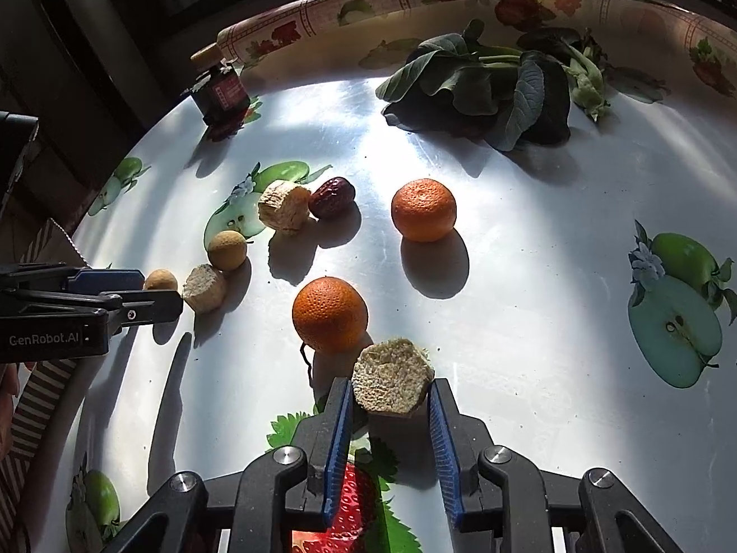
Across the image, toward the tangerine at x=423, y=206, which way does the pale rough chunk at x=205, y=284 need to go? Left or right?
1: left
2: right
2: right
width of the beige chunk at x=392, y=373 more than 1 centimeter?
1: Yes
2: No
1: Yes
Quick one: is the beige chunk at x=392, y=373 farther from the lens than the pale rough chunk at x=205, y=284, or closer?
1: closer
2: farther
1: closer
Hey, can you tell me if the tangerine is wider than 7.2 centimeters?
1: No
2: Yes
1: No
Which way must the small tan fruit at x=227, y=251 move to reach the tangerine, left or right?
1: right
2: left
1: right
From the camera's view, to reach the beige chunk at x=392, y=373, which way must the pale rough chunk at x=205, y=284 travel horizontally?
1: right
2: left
1: right
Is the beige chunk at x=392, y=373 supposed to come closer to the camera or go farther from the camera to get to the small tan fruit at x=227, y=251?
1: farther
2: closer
1: farther
